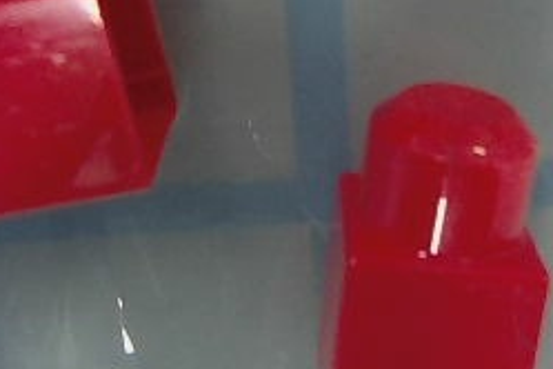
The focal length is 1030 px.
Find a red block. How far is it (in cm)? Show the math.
Location: (434, 318)
Edges: (341, 275), (549, 289)
Span in pixels = √((549 - 341)² + (289 - 275)²) = 208 px
Actual span ≈ 3.0 cm
Distance from the camera = focal length × actual span / span in pixels = 1030 × 3.0 / 208 = 14.9 cm
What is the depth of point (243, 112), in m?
0.179
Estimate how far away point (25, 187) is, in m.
0.140
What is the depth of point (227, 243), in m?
0.186
